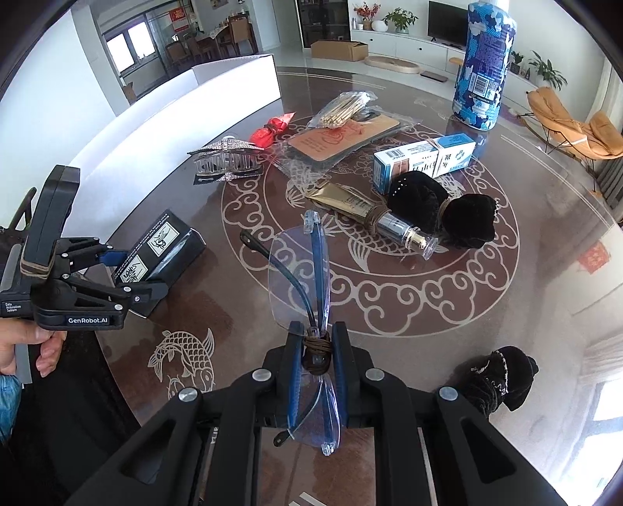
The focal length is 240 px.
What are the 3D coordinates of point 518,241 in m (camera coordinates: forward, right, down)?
(0.195, 0.227, -0.028)

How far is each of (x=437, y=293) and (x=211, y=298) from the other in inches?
7.77

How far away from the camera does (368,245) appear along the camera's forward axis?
21.0 cm

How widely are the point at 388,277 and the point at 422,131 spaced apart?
0.845 feet

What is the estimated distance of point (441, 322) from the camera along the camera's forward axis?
0.559ft

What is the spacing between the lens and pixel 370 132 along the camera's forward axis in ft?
0.909

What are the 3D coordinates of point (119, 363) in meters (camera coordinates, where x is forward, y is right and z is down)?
(0.174, -0.208, 0.103)

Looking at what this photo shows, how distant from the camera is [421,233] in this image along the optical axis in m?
0.180

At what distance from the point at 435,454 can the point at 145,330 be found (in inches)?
9.93

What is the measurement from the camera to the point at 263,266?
211mm

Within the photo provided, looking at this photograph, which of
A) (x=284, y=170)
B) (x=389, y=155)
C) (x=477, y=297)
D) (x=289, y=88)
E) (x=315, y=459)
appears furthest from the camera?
(x=289, y=88)

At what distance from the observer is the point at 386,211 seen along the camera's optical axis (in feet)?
0.646

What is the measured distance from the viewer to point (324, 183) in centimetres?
25.1

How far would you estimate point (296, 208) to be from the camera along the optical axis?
0.783 ft

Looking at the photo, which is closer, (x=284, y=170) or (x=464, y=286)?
(x=464, y=286)

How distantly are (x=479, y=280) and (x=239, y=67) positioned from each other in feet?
1.500

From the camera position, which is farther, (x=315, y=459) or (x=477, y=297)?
(x=477, y=297)

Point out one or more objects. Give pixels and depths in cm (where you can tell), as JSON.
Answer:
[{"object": "black velvet hair tie", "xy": [497, 383]}, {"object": "gold tube", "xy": [350, 204], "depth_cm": 22.6}, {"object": "tall blue patterned bottle", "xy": [485, 65]}, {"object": "red wrapper", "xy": [269, 132], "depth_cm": 28.8}]
